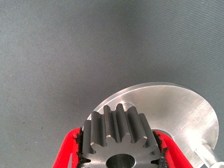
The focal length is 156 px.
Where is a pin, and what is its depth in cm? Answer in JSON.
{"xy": [212, 158], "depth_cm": 13.5}
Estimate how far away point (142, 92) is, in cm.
12.1
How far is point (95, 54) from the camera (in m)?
0.116
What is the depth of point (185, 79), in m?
0.130
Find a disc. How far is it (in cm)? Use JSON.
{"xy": [179, 115], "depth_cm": 13.3}
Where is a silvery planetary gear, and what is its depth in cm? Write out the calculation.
Location: (119, 149)
Endpoints: (82, 151), (157, 144)
Size in pixels = √((157 − 82)² + (151 − 144)²) = 75 px
Actual size ≈ 3.7 cm
Depth = focal length × actual size / size in pixels = 156 × 3.7 / 75 = 7.7 cm
